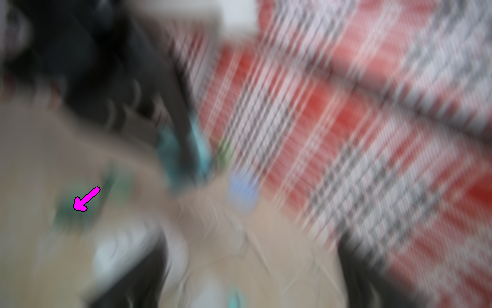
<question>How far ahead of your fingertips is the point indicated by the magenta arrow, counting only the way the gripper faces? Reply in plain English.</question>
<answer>126 millimetres forward.</answer>
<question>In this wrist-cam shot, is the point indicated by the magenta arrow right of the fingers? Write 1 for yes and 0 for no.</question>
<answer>0</answer>
